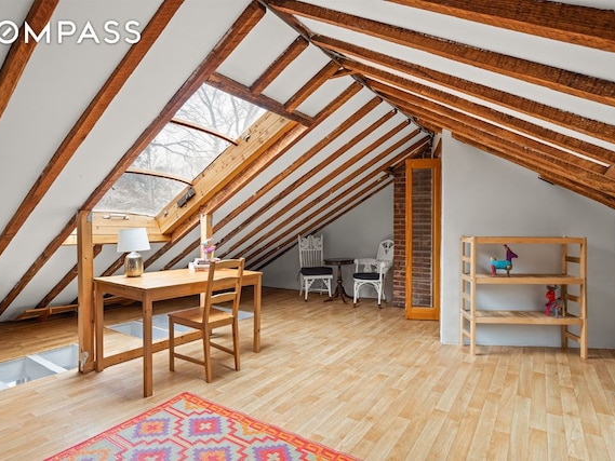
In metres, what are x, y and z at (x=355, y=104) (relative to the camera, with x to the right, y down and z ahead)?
(0.47, -1.25, 3.72)

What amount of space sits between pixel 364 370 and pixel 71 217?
110 inches

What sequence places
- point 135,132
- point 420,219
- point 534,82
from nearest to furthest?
1. point 534,82
2. point 135,132
3. point 420,219

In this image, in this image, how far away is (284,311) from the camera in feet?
17.6

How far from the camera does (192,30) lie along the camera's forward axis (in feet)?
7.03

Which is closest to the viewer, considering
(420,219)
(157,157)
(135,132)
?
(135,132)

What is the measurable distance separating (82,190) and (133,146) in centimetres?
57

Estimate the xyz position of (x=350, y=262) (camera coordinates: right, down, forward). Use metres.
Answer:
(0.72, 0.54, 6.30)

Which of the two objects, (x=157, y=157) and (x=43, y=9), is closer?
(x=43, y=9)

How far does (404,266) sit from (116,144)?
4259 millimetres

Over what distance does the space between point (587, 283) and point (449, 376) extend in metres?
1.90

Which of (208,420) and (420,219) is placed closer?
(208,420)

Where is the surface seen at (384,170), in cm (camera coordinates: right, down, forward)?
(116, -92, 576)

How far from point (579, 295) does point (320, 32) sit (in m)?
3.39

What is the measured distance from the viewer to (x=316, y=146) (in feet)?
13.4

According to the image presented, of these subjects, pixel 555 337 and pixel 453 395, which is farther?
pixel 555 337

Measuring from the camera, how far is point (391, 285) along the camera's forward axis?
6.18 metres

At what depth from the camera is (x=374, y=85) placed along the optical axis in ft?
10.9

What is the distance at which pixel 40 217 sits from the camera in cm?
292

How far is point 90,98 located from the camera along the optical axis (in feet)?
7.16

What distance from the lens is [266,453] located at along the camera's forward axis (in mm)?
2001

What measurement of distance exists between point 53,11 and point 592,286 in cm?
476

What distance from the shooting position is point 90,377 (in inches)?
117
